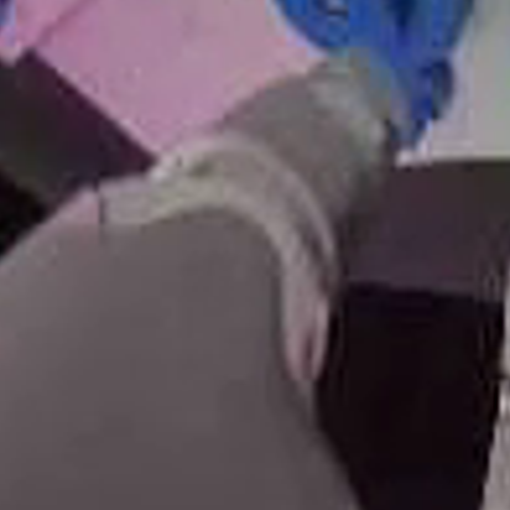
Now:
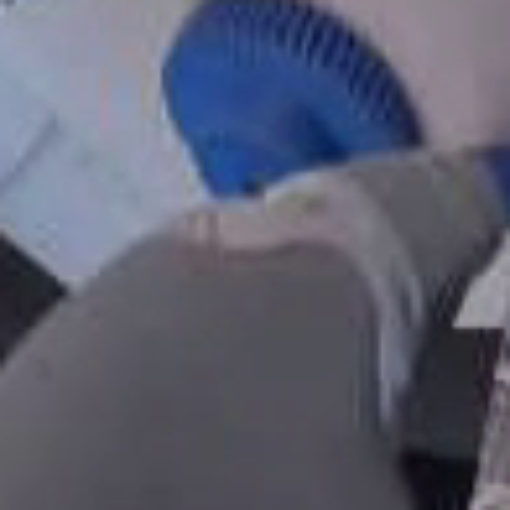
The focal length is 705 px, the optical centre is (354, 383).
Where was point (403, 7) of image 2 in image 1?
out of view
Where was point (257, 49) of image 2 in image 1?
out of view
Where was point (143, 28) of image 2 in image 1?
out of view
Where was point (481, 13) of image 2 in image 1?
out of view
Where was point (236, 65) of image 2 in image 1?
out of view
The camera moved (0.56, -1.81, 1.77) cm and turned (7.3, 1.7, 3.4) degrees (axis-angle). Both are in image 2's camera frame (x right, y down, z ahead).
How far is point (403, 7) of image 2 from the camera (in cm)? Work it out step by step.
Same point in image 1: out of view, so can't triangulate
Depth ≈ 12.3 cm
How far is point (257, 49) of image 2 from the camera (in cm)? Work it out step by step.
Same point in image 1: out of view, so can't triangulate
Depth ≈ 13.1 cm
